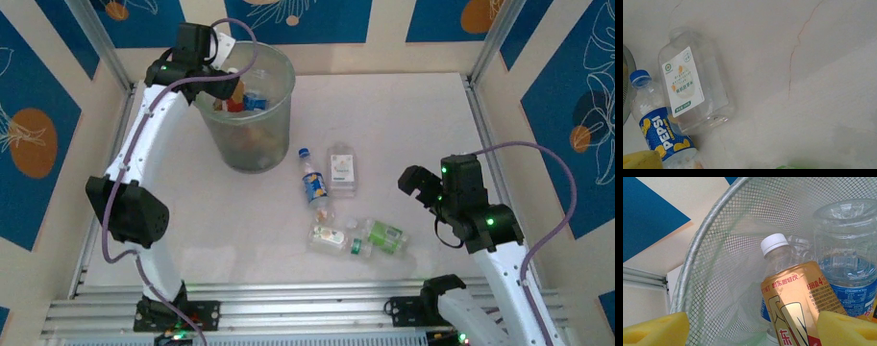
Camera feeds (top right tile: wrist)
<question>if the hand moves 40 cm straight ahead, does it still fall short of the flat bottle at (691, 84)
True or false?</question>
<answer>False</answer>
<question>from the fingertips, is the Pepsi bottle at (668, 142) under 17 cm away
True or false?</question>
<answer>False</answer>
